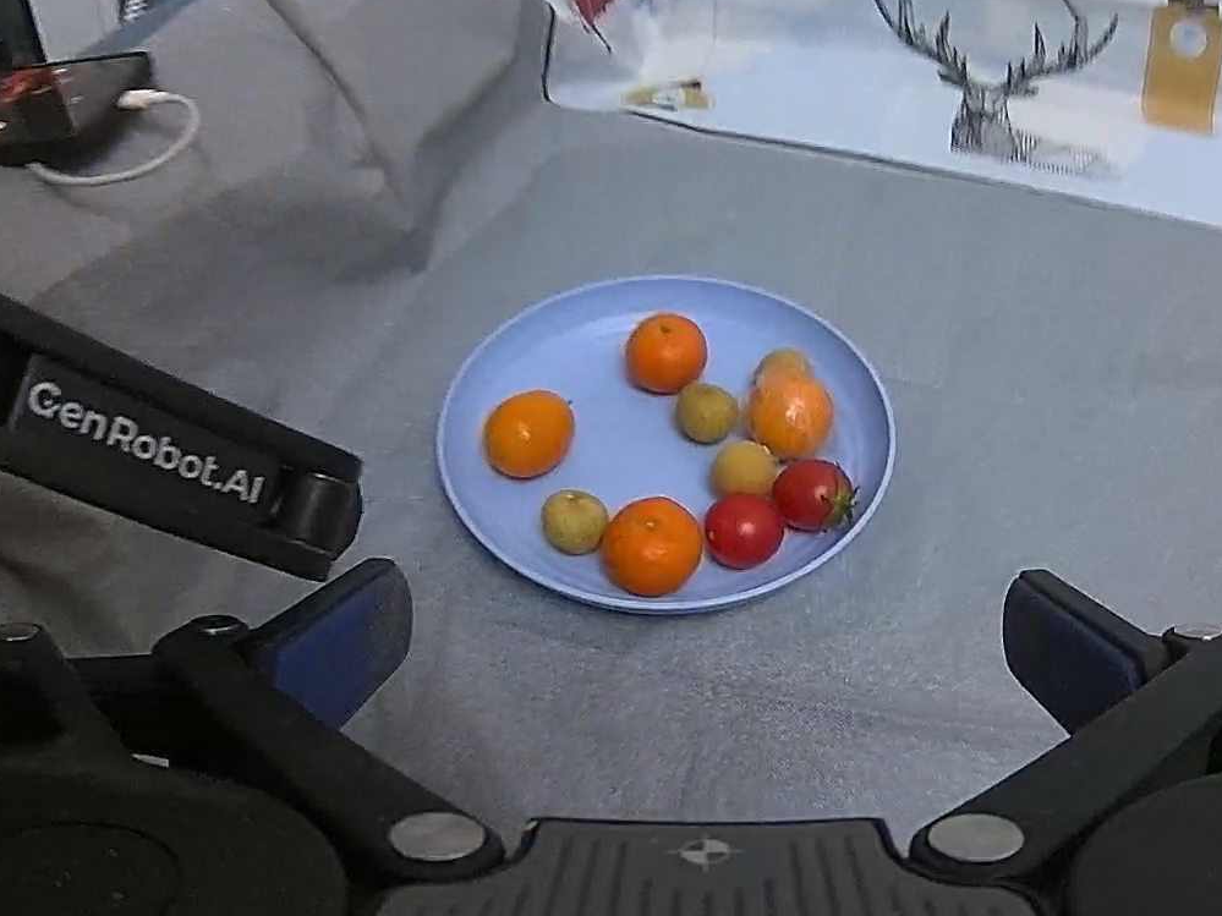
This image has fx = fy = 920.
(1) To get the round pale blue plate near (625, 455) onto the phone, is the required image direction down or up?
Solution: Up
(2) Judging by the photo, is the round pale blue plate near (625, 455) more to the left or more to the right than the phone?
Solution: Right
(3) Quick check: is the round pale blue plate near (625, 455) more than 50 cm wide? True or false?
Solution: False
